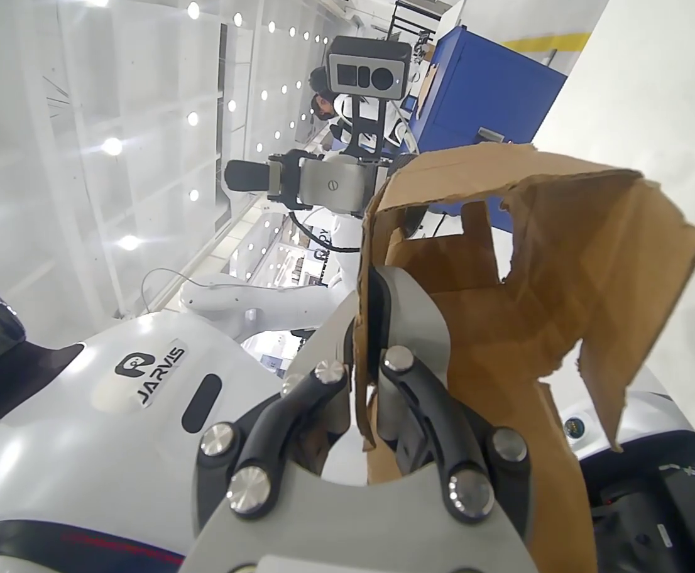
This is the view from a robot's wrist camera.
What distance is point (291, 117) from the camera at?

6.309 m.

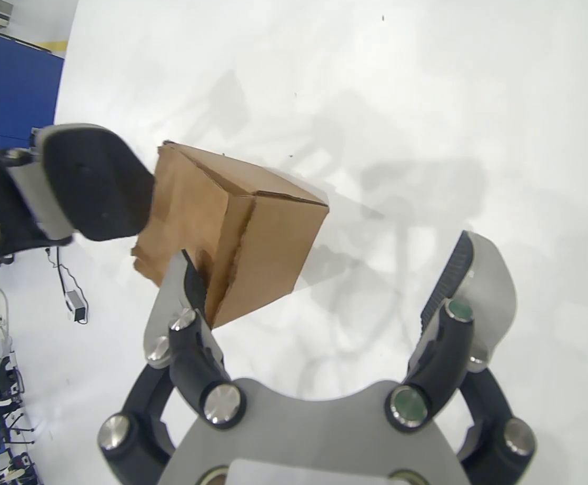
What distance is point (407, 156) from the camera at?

0.151 m.

